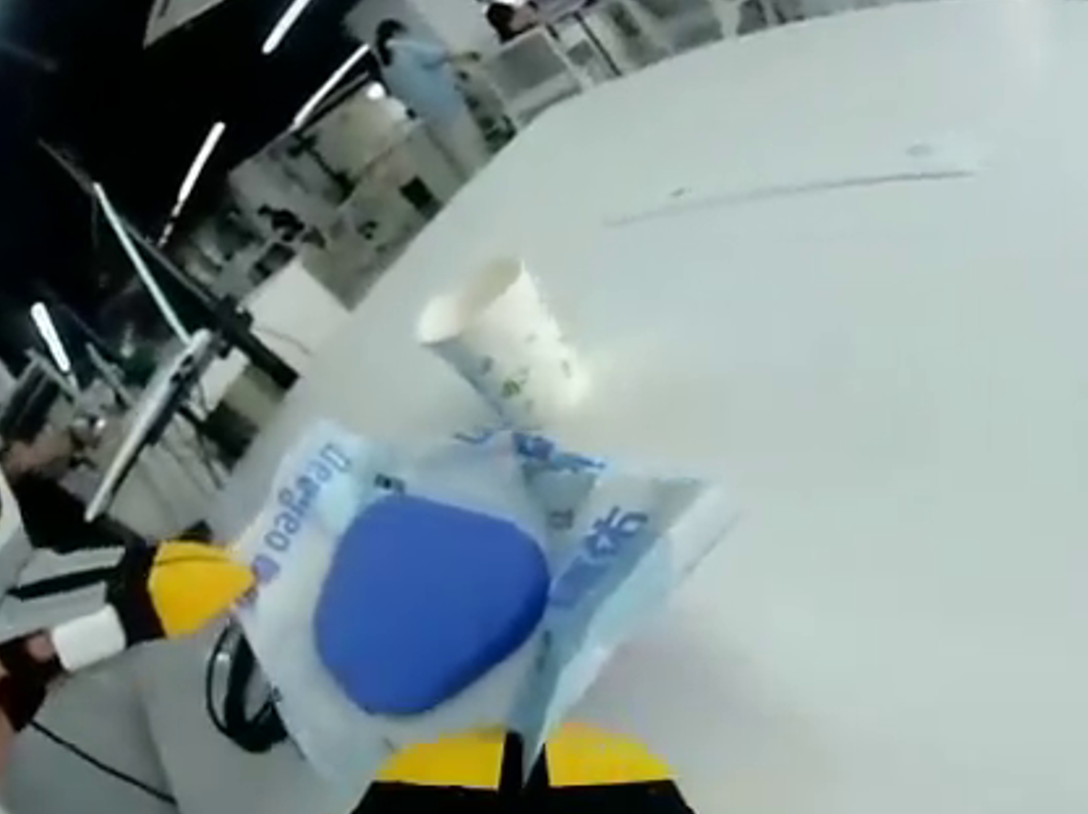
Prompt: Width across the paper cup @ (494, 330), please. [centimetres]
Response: Probably around 5.7 centimetres.

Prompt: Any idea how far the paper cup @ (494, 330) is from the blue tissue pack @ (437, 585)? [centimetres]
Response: roughly 14.3 centimetres

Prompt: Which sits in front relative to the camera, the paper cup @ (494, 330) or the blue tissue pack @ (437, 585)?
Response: The blue tissue pack.

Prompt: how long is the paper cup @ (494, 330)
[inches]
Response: 3.7 inches.

